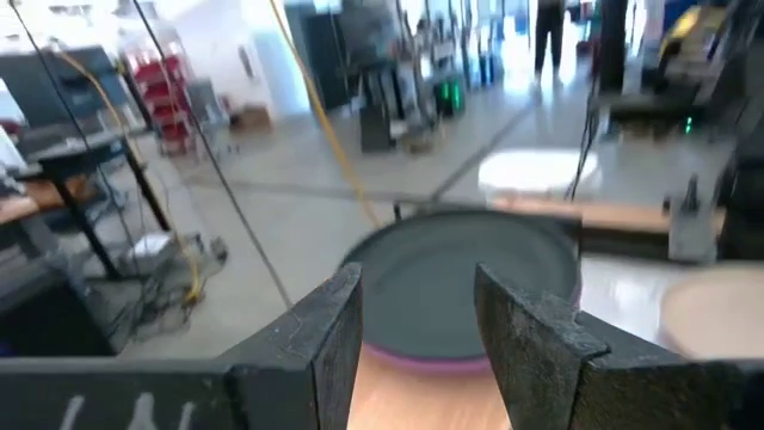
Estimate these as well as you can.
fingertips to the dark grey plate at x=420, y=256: 0.234 meters
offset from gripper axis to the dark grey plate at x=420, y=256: right 0.021 meters, down 0.093 meters
